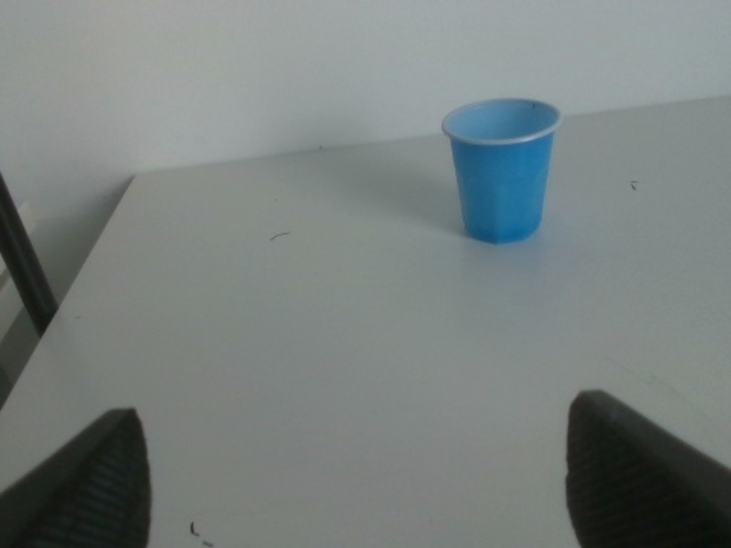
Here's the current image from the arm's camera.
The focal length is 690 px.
Q: What's the z-distance of the spot at (568, 337) from the camera (centimeters)?
A: 36.0 cm
Q: Which of the spot at (51, 113) or the spot at (347, 492) is the shorter distance from the camera?
A: the spot at (347, 492)
Q: Find the distance between the spot at (220, 63) and the camera. (Unit: centimeters)
A: 59.0 cm
Q: The spot at (46, 216): more than 150 cm from the lens or not?
A: no
Q: Estimate depth: the spot at (580, 93). (Unit: centimeters)
A: 61.1 cm
Q: What's the camera depth reading for the spot at (584, 46) (centimeters)?
A: 58.9 cm
Q: From the spot at (584, 46), how far is the spot at (347, 492) (centimeters)?
A: 45.6 cm
Q: From the spot at (580, 93), how far is the spot at (220, 63) (centimeters)?
A: 31.5 cm
